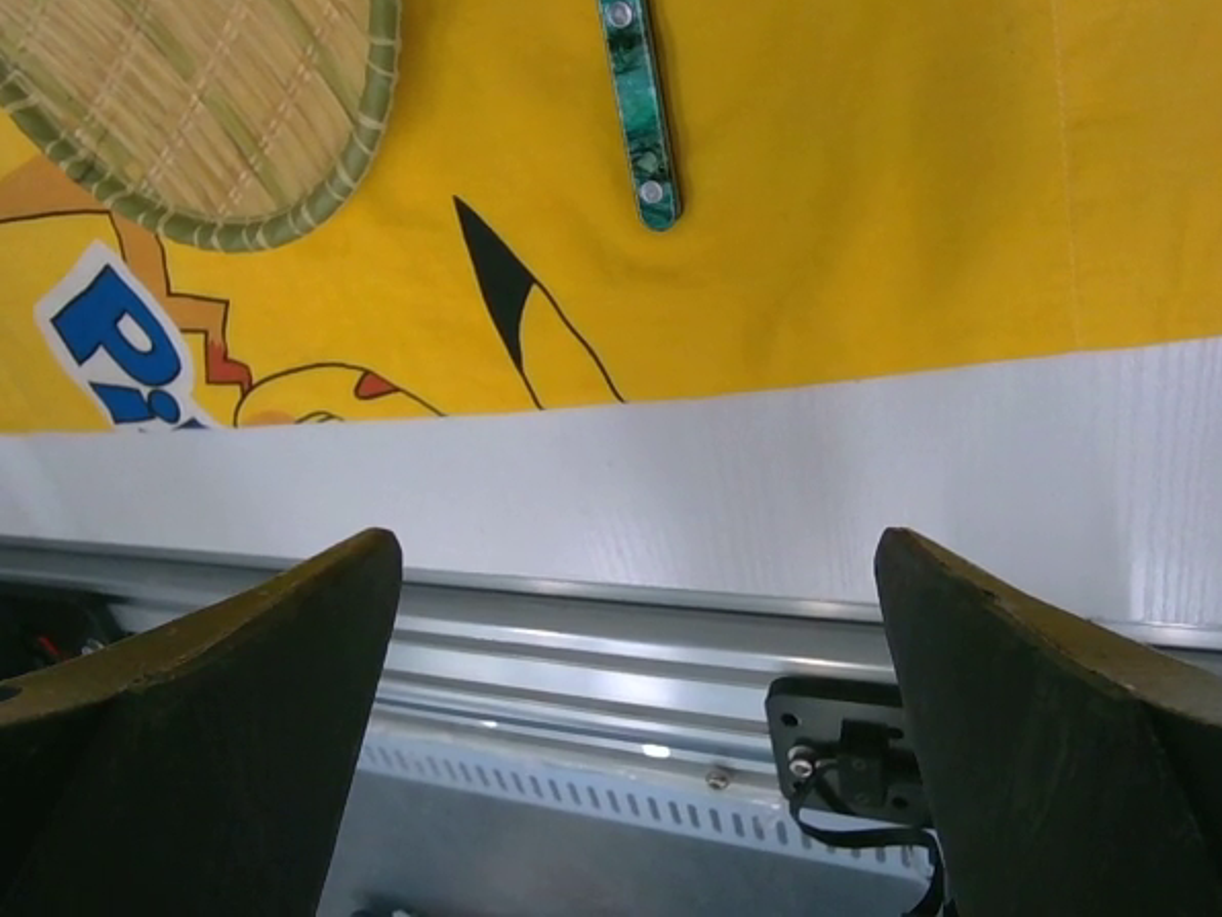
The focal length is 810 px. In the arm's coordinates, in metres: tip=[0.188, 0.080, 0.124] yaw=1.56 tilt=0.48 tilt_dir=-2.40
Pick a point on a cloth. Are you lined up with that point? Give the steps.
Cloth: at (964, 148)
Spot straight below the gripper: (768, 320)
Error right in the image: about 0.046 m
Error up in the image: about 0.055 m
Image right, in the arm's axes = (cos(yaw), sin(yaw)) = (cos(1.56), sin(1.56)) = (0.011, 1.000)
Image up, in the arm's axes = (-sin(yaw), cos(yaw)) = (-1.000, 0.011)
Move = error right * image right + error up * image up = 0.046 * (0.011, 1.000) + 0.055 * (-1.000, 0.011) = (-0.054, 0.047) m
Target = tip + move = (0.188, 0.080) + (-0.054, 0.047) = (0.134, 0.127) m
Length of the move = sqrt((-0.054)^2 + 0.047^2) = 0.072 m
Lined up (within 0.02 m)? 0.072 >= 0.02, so no
